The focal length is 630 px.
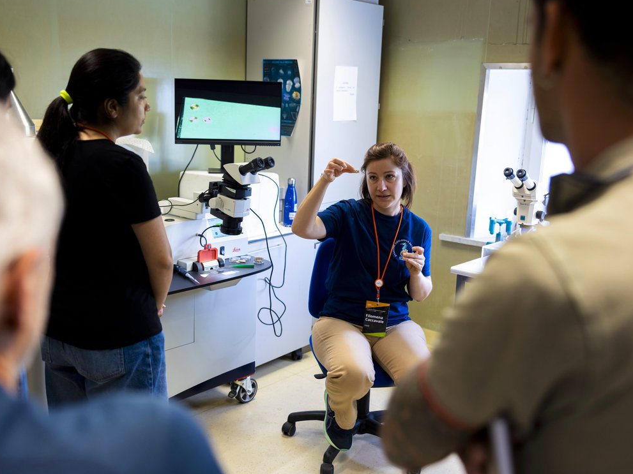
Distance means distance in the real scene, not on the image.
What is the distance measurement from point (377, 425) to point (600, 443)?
2299mm

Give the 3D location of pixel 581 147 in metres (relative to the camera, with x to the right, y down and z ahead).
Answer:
(0.28, -0.10, 0.69)

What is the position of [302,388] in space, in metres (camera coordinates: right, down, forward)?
(-0.08, 0.81, 3.35)

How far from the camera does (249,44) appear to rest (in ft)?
12.7

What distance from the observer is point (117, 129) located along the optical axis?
1756 mm

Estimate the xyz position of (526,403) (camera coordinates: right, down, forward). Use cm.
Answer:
(20, 16, 62)

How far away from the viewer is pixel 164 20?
11.2 feet

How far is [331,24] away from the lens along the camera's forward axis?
3.61 metres

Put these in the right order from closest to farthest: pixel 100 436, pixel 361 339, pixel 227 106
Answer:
1. pixel 100 436
2. pixel 361 339
3. pixel 227 106

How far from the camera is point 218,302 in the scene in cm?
299

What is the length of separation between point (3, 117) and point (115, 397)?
0.28 metres

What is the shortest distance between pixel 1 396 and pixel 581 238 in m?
0.53

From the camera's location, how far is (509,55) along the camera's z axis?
3.65 meters

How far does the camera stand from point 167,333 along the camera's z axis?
277cm

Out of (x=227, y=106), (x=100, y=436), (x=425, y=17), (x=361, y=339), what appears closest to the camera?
(x=100, y=436)

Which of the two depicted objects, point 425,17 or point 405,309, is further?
point 425,17

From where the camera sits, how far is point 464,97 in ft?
12.6

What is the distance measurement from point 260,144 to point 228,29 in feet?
2.91

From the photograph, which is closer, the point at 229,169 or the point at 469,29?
the point at 229,169

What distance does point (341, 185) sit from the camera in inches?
150

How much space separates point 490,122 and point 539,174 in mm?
430

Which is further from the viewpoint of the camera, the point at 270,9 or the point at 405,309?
the point at 270,9

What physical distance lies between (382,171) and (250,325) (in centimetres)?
111
